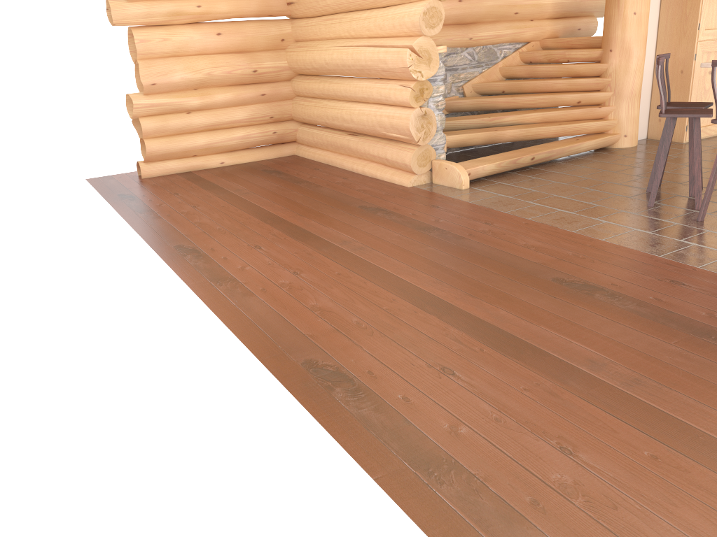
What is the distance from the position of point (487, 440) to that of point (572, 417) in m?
0.43

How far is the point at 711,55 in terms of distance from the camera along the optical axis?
8.40 metres

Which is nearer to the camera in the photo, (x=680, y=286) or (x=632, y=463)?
(x=632, y=463)

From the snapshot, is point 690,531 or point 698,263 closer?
point 690,531

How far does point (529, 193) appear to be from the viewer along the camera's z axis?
21.5ft

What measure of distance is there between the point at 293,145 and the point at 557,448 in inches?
306

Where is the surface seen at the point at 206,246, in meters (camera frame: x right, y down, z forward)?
(-1.36, -0.20, 5.55)

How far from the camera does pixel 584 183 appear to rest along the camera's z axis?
681 centimetres

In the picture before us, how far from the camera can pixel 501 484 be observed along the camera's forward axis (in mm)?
2435

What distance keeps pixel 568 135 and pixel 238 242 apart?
16.3ft

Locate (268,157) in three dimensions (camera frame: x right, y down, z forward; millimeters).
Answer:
(-1367, -1686, 9434)

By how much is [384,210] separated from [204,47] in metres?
4.10

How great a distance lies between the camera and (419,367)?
332 centimetres

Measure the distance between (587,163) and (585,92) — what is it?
4.27 ft

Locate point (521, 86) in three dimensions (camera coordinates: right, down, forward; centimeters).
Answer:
(227, -254, 863)

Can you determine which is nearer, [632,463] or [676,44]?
[632,463]

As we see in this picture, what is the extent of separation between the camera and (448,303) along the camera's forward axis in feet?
13.4

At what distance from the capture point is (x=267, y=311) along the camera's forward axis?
413 centimetres

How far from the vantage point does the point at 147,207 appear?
7055mm

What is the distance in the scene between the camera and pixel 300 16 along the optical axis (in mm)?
8963

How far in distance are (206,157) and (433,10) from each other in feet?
13.3

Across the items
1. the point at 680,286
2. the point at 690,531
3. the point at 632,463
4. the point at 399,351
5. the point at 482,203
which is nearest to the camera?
the point at 690,531

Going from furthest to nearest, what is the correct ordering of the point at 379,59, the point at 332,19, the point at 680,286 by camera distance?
the point at 332,19 → the point at 379,59 → the point at 680,286
